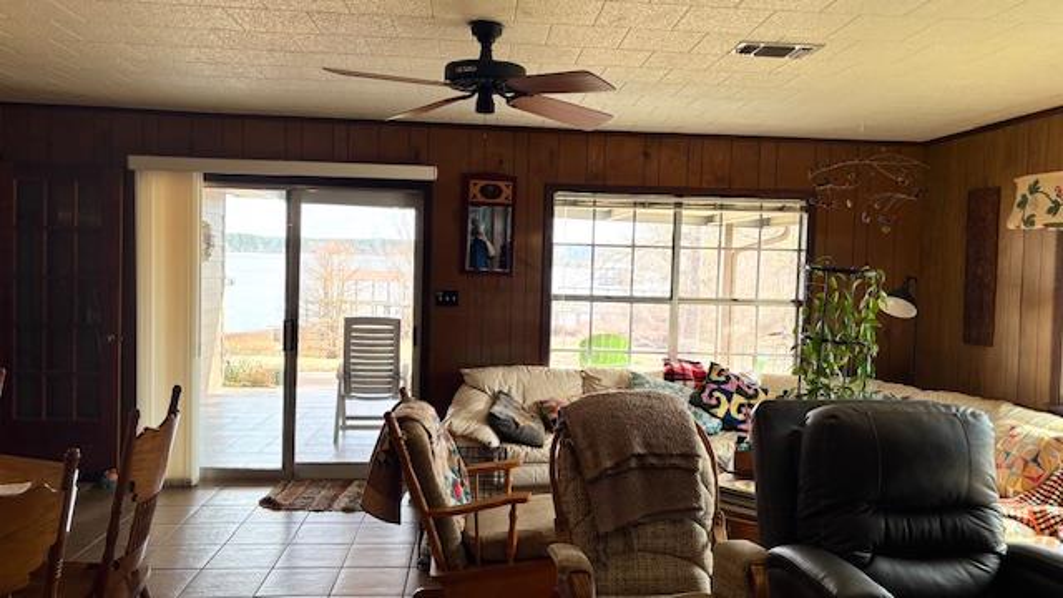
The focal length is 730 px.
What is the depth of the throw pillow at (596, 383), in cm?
487.1
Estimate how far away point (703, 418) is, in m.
4.639
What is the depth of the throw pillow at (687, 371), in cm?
503.5
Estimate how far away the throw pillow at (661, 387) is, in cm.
482.0
